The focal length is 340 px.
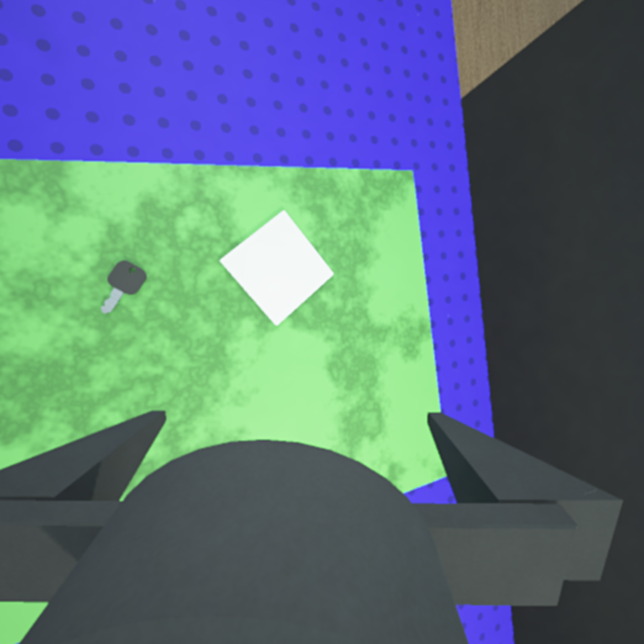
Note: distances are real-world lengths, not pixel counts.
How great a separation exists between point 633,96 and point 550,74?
0.372ft

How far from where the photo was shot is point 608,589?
1.486ft

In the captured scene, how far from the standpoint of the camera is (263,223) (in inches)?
10.75

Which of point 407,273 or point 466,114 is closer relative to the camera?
point 407,273

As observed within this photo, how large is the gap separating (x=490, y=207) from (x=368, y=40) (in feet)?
1.10

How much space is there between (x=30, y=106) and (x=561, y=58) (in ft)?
1.84

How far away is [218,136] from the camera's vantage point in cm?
26.0

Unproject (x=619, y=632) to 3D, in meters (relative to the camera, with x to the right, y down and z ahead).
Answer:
(0.388, 0.404, 0.448)

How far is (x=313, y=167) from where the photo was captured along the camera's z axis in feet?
0.95

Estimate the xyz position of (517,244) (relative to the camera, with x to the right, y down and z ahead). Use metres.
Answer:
(0.295, -0.115, 0.506)

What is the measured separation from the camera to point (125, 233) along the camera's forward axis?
23.8 centimetres

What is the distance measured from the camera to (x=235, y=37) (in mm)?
263

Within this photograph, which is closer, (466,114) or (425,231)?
(425,231)

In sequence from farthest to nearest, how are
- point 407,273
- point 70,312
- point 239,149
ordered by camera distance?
point 407,273 → point 239,149 → point 70,312

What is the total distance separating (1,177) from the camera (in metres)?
0.21

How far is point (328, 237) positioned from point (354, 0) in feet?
0.72

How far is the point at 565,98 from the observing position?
0.42 m
